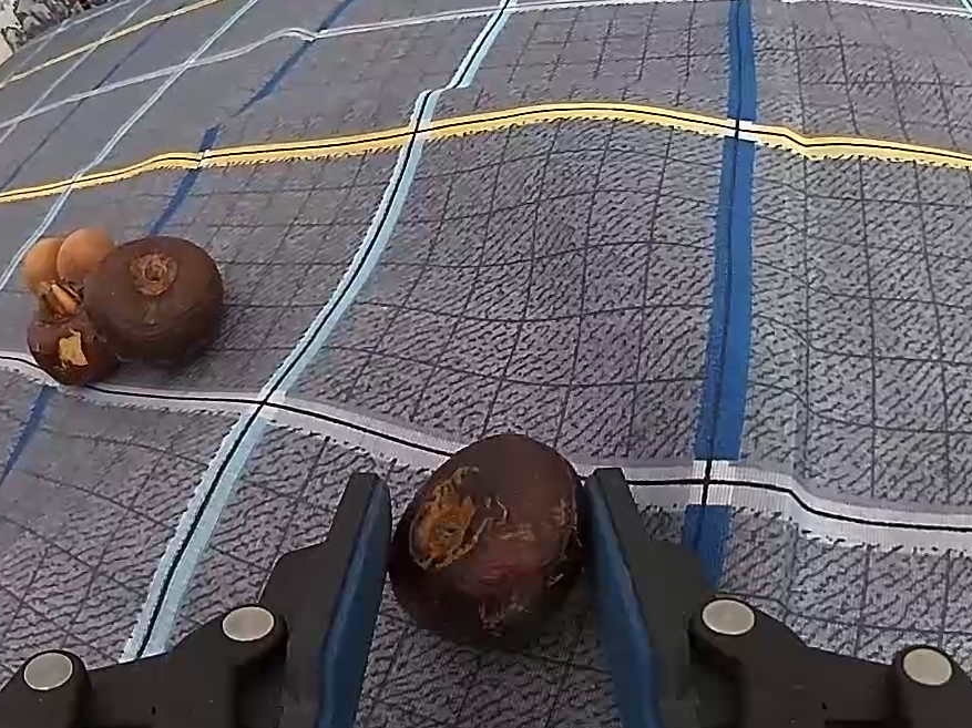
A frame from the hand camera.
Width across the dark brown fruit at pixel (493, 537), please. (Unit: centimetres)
Approximately 3.1 centimetres.
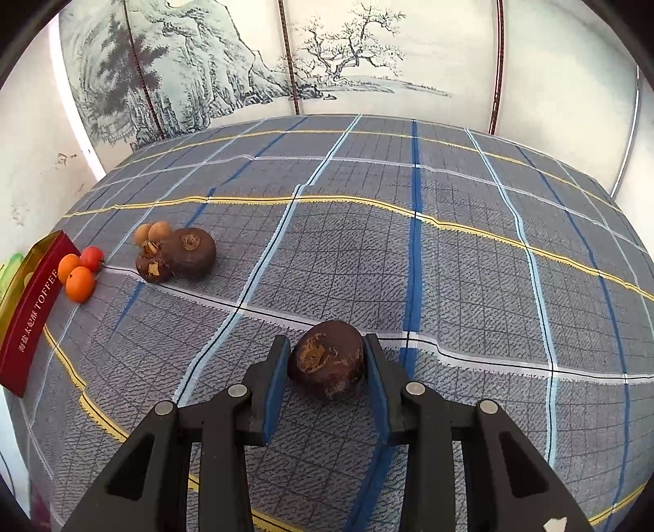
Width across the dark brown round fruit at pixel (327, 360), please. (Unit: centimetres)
Approximately 3.3 centimetres.
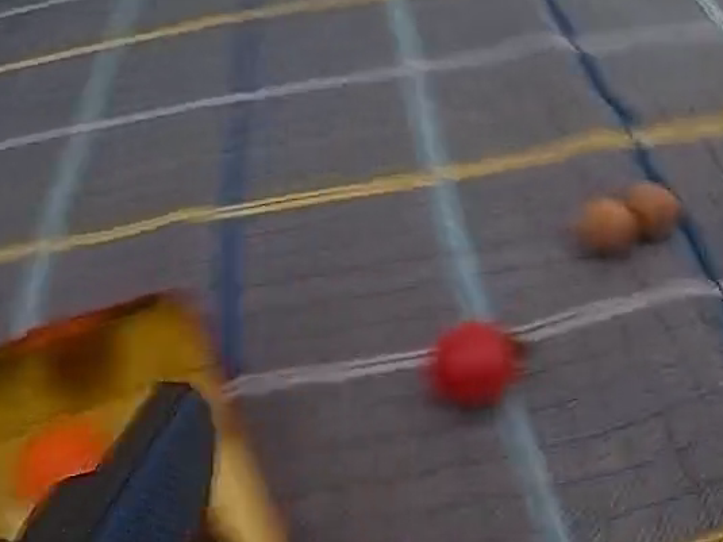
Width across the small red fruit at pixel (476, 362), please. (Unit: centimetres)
Approximately 3.4 centimetres.
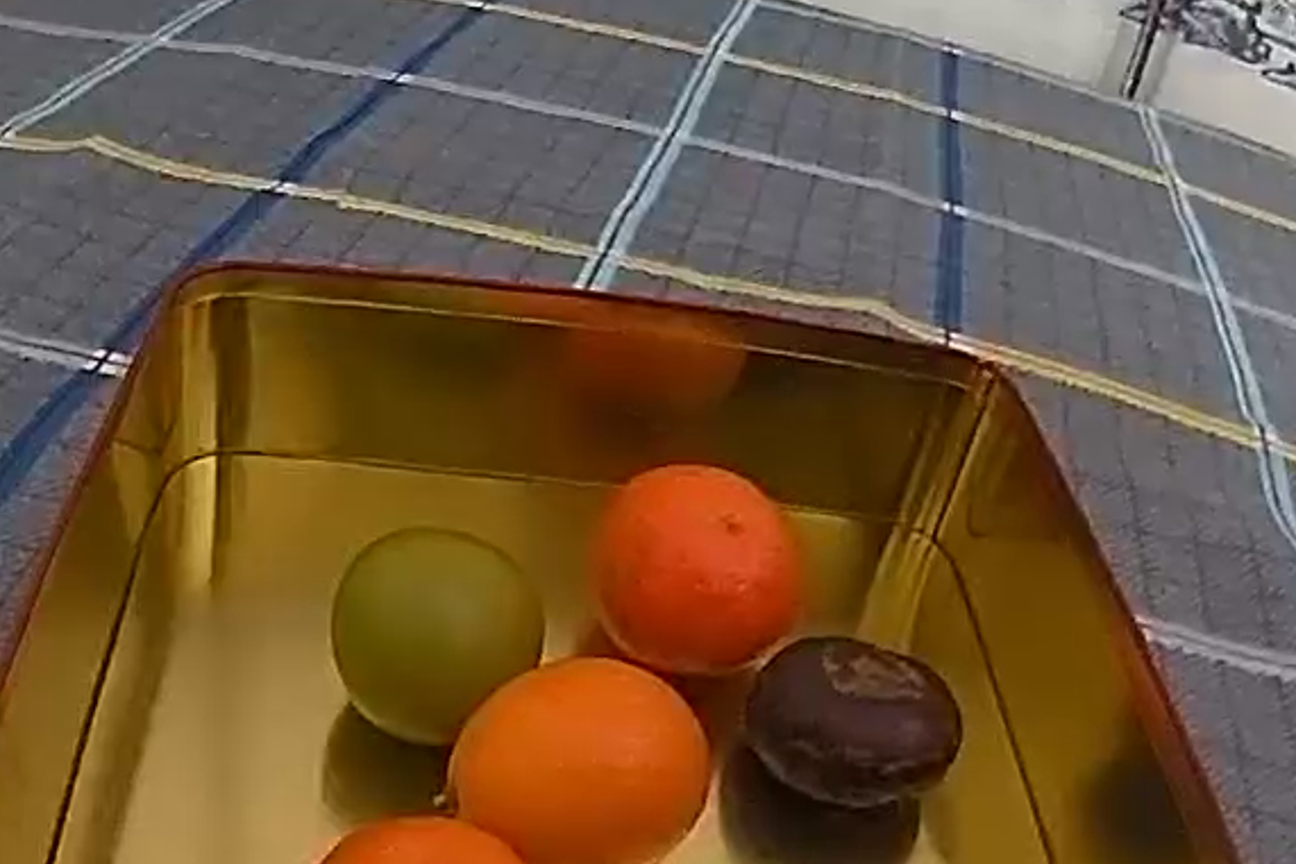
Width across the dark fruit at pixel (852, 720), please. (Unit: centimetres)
Approximately 3.9 centimetres.
